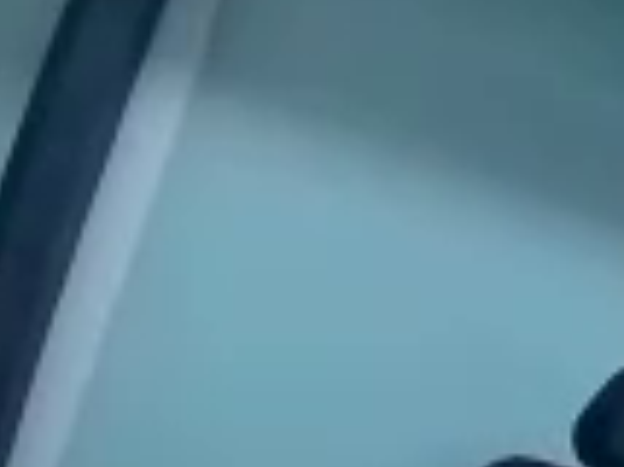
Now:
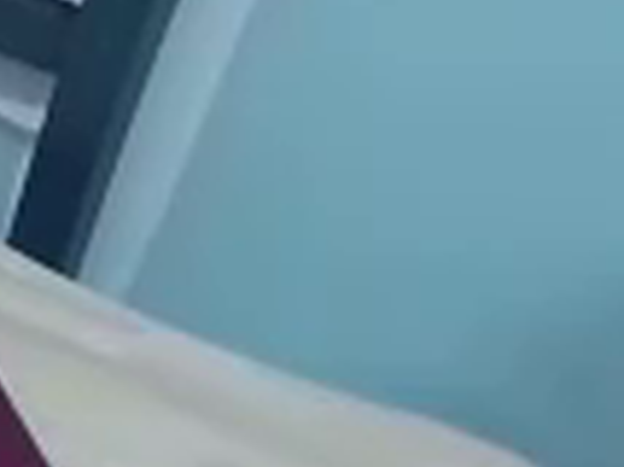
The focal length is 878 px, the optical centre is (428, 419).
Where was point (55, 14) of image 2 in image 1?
out of view
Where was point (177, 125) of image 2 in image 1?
[72, 374]
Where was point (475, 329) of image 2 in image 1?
out of view
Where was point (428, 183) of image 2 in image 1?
[273, 406]
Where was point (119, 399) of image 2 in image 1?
out of view
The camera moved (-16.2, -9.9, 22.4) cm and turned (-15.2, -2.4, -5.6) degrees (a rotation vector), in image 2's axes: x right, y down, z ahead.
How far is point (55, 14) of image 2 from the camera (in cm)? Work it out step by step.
In image 1: out of view, so can't triangulate
Depth by eye ≈ 91.1 cm
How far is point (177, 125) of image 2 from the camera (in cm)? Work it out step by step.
In image 1: (72, 374)
Lens distortion: too large to triangulate
Depth by eye ≈ 102.8 cm
